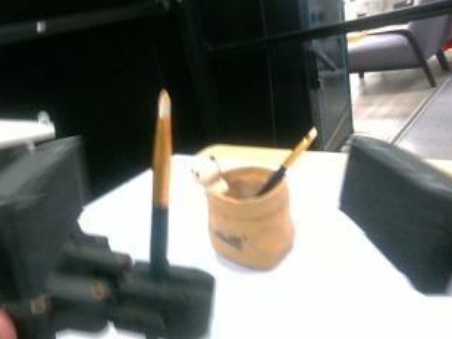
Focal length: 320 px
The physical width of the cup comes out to seven centimetres.
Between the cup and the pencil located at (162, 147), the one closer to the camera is the pencil.
